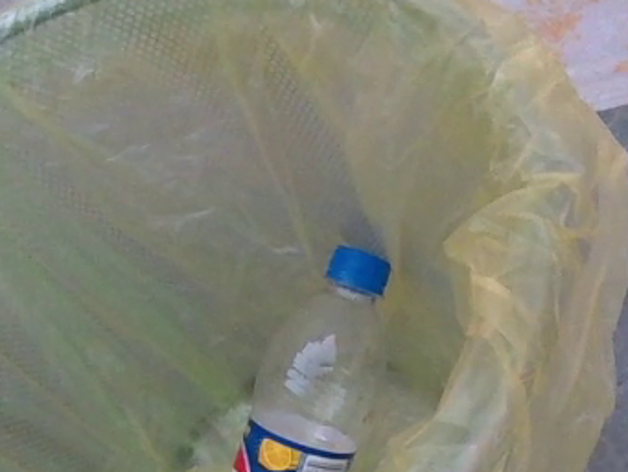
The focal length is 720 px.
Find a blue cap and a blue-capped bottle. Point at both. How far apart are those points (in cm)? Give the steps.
Blue cap: pixel (360, 271), depth ≈ 34.8 cm
Blue-capped bottle: pixel (319, 375), depth ≈ 34.7 cm
Offset across the image ≈ 5.3 cm
Depth offset = 34.8 − 34.7 = 0.1 cm
Straight-line distance = √(offset across the image² + depth offset²) = √(5.3² + 0.1²) = 5.3 cm
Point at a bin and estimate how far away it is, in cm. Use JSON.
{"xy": [37, 259], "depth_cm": 32.5}
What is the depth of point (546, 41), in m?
0.500
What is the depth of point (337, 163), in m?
0.305
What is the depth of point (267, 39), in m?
0.266
